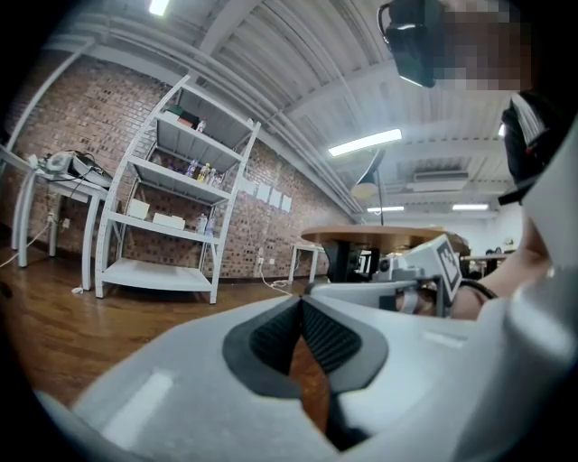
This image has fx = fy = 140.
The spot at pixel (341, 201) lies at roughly 429.2 centimeters from the camera.
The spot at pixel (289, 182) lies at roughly 252.5 centimeters from the camera.
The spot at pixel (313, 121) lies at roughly 205.9 centimeters from the camera.
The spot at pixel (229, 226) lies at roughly 171.6 centimeters from the camera.
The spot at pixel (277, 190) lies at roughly 231.5 centimeters from the camera.
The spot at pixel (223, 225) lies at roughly 110.8 centimeters from the camera.
